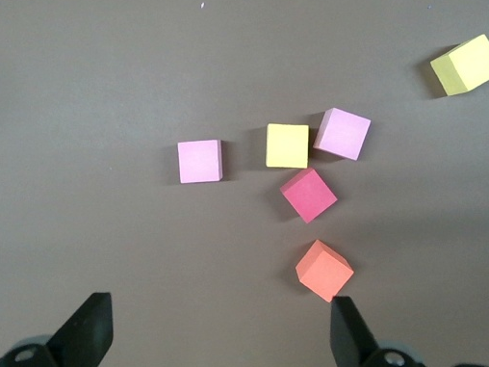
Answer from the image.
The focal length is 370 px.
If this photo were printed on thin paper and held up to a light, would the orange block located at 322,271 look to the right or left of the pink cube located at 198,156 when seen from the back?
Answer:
Left
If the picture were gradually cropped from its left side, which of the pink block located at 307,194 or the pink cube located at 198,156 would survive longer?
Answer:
The pink block
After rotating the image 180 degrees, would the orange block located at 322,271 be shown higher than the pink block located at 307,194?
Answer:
Yes
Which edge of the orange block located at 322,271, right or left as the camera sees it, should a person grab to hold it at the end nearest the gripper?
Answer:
Left
